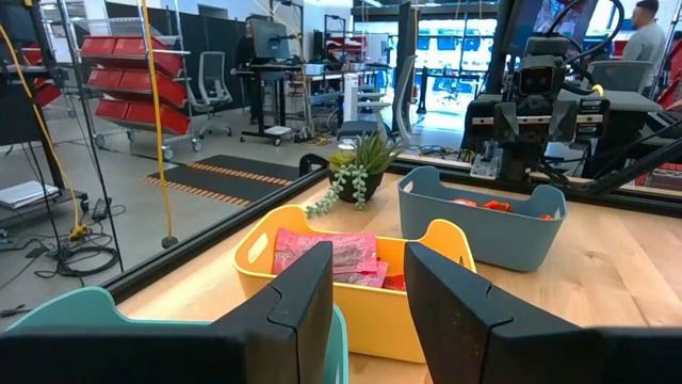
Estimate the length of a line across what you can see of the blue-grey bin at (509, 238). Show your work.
Actual size ≈ 18.2 cm
Edge pixels: (399, 206), (557, 232)
Size in pixels = √((557 - 399)² + (232 - 206)²) = 160 px
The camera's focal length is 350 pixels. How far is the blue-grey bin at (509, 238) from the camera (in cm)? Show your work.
Distance from the camera = focal length · actual size / size in pixels = 350 · 18.2 / 160 = 39.8 cm
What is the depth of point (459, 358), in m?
0.070
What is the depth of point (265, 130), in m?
4.366
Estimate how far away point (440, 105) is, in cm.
394.2
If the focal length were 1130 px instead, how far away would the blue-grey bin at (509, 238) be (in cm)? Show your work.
Distance from the camera = focal length · actual size / size in pixels = 1130 · 18.2 / 160 = 128.5 cm
